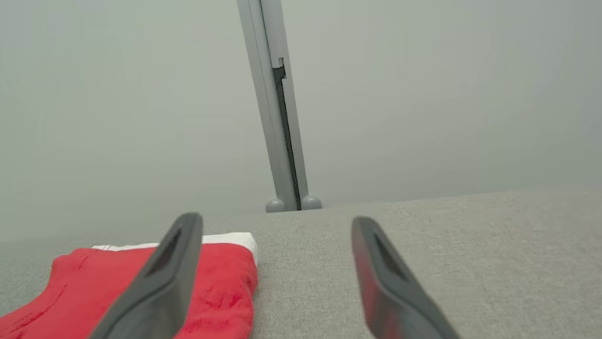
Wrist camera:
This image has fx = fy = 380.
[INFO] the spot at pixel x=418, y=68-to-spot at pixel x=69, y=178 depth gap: 143 millimeters
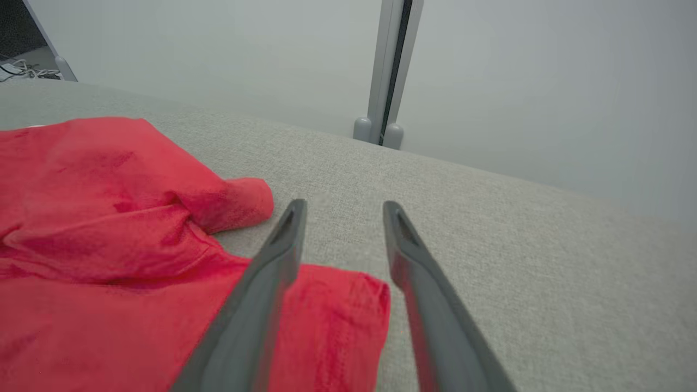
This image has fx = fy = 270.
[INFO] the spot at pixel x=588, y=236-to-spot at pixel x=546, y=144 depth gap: 262 millimeters
